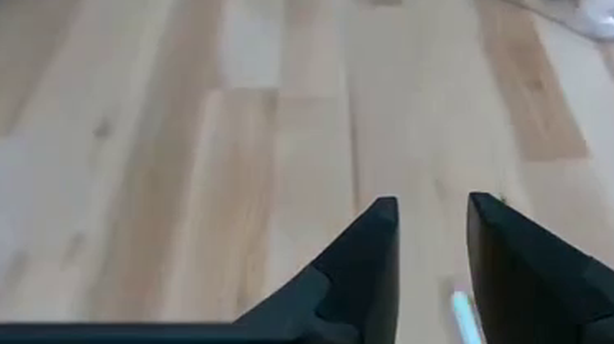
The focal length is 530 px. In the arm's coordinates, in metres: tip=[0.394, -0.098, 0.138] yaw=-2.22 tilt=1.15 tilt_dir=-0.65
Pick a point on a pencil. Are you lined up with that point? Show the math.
Pencil: at (471, 343)
Going straight down, the gripper lands: below the image
Error right in the image ≈ 0.030 m
Error up in the image ≈ 0.034 m
Image right, in the arm's axes = (cos(yaw), sin(yaw)) = (cos(-2.22), sin(-2.22)) = (-0.605, -0.797)
Image up, in the arm's axes = (-sin(yaw), cos(yaw)) = (0.797, -0.605)
Move = error right · image right + error up · image up = 0.030 · (-0.605, -0.797) + 0.034 · (0.797, -0.605) = (0.009, -0.044) m
Target = tip + move = (0.394, -0.098) + (0.009, -0.044) = (0.403, -0.142) m
Length of the move = √(0.009² + (-0.044)²) = 0.045 m
Lined up (within 0.02 m)? 0.045 ≥ 0.02, so no
